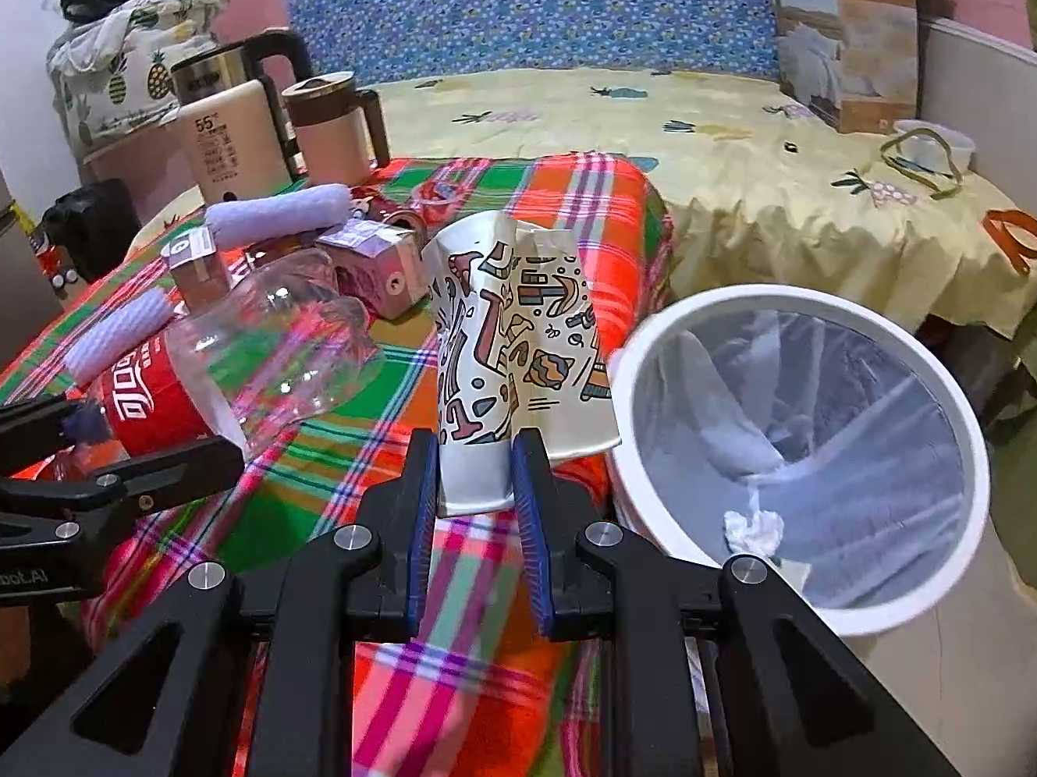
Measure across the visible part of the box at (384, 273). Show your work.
Physical size ≈ 7.4 cm
Edges: (355, 219), (405, 312)
Size in the image = sqrt((405 - 355)^2 + (312 - 219)^2) = 106 px
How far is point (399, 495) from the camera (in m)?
0.091
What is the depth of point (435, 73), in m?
1.448
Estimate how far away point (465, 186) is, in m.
0.486
